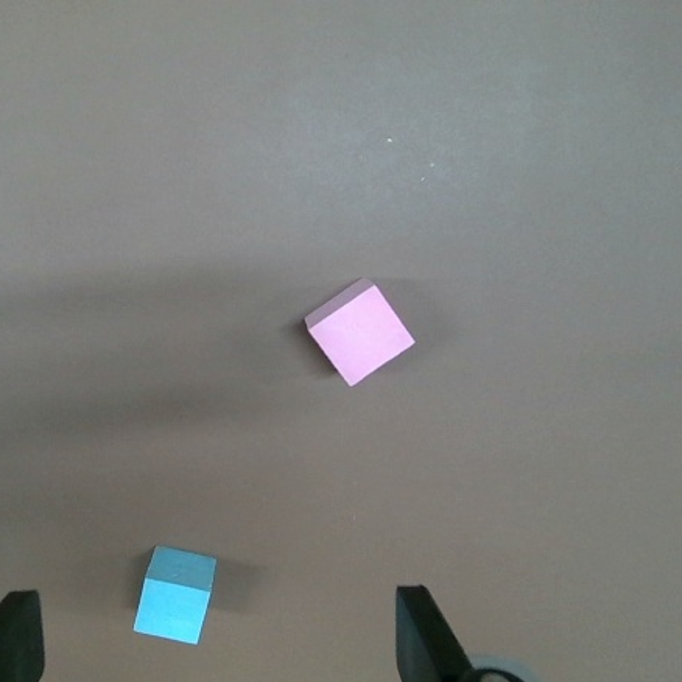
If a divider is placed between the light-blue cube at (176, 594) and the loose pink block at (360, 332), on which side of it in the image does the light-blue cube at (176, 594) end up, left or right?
Left
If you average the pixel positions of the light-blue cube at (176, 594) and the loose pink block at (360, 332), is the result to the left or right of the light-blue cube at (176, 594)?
Right
